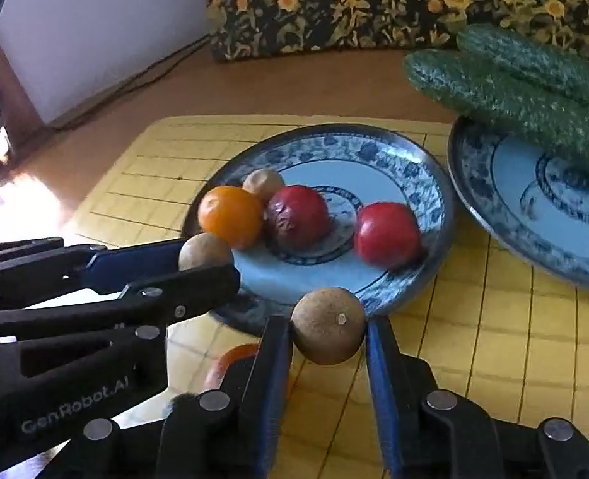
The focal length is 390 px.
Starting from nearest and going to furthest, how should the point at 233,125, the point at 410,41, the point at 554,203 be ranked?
the point at 554,203
the point at 233,125
the point at 410,41

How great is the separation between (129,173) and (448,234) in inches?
9.81

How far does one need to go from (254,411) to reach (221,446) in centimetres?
1.2

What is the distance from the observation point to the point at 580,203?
0.545ft

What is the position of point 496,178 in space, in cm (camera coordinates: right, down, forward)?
(11.1, -3.3, 19.0)

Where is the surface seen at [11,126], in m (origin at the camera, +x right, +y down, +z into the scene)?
(-0.404, -0.152, 0.423)

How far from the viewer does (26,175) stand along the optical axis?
37.8cm

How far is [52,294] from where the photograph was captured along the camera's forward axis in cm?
14.0

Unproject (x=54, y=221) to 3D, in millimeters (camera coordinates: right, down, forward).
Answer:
(-209, -14, 289)

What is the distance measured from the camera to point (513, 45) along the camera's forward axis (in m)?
0.195

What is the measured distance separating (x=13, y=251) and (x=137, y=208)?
12.9cm

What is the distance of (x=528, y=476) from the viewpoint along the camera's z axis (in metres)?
0.059

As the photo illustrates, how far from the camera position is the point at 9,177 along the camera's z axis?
0.395 metres

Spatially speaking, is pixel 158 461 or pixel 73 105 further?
pixel 73 105

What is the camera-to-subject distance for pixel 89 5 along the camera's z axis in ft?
1.292

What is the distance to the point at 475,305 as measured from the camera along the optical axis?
0.156 meters

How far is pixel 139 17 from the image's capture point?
430 mm

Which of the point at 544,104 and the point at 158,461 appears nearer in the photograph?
the point at 158,461

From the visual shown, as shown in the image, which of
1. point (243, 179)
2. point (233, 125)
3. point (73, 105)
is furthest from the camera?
point (73, 105)

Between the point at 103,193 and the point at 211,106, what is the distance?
12.9cm

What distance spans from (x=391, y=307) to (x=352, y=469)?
0.067m

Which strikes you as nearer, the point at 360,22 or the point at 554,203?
the point at 554,203

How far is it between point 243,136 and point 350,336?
0.211 m
